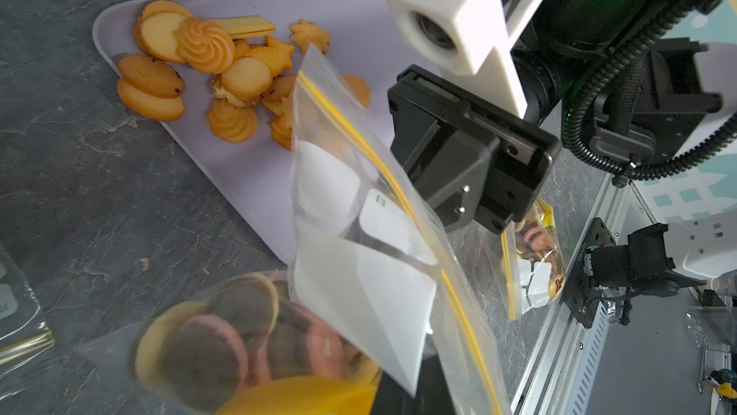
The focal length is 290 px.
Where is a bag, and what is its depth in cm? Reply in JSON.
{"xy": [522, 252], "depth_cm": 33.3}
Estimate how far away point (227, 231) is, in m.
0.253
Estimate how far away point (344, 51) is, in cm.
36.2
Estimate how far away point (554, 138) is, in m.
0.146
